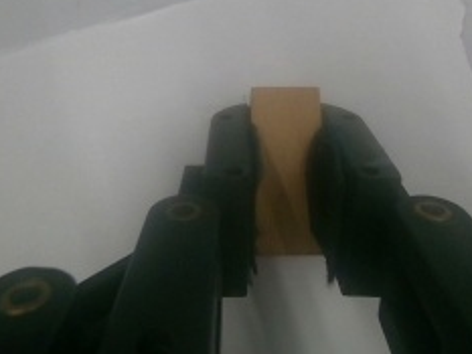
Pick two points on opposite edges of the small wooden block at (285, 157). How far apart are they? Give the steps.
True size ≈ 3.5 cm
Endpoints: (285, 87), (285, 253)
Size in pixels = 253 - 87 = 166 px
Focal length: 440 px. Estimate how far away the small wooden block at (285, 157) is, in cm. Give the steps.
Distance = focal length · true size / size in pixels = 440 · 3.5 / 166 = 9.3 cm
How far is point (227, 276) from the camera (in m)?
0.077
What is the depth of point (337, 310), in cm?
10.4
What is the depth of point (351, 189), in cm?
7.5
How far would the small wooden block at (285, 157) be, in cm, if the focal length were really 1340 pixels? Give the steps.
Distance = focal length · true size / size in pixels = 1340 · 3.5 / 166 = 28.3 cm
